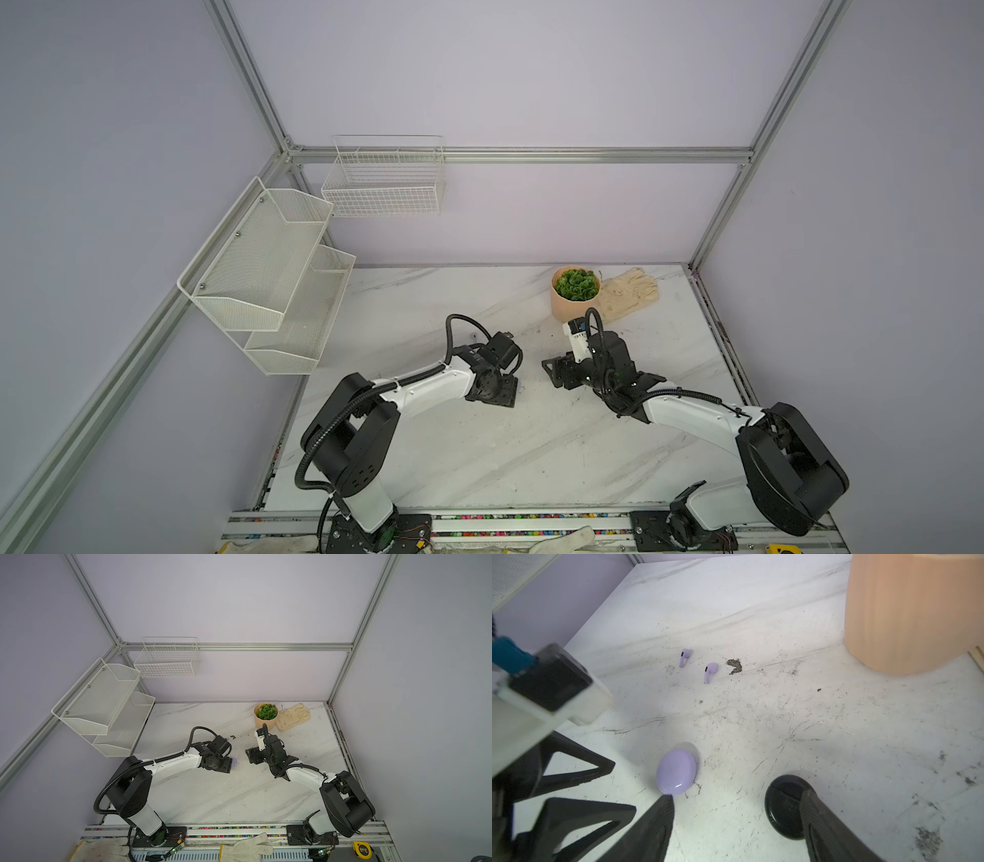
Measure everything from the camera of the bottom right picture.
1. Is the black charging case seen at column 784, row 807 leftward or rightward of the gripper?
right
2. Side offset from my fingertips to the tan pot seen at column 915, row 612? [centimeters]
right 13.3 cm
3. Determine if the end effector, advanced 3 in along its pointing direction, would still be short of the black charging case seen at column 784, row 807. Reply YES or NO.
NO
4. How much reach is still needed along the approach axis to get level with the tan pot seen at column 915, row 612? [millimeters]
76 mm
